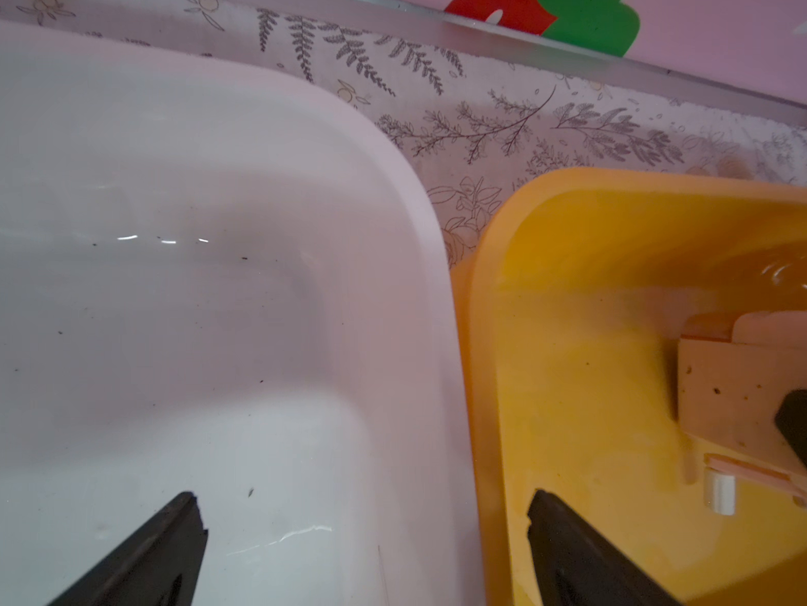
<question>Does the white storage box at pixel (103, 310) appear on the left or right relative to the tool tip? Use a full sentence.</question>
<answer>To center on the white storage box at pixel (103, 310), the arm must translate left.</answer>
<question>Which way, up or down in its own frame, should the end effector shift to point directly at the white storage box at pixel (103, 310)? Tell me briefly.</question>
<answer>It's up.</answer>
